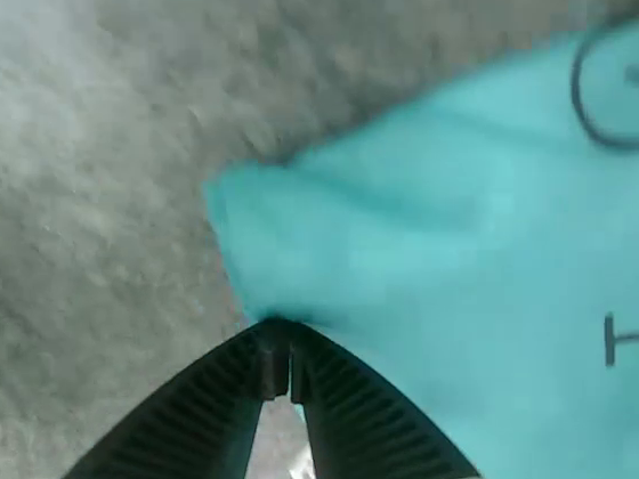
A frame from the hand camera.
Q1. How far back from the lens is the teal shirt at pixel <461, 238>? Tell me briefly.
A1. That's 12.8 centimetres.

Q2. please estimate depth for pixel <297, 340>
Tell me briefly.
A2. Looks like 12.5 centimetres.

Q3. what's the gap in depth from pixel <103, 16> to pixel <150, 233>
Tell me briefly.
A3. Looks like 2.9 centimetres.

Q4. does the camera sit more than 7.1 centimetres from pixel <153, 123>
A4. yes

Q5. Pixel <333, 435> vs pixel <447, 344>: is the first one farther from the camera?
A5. no

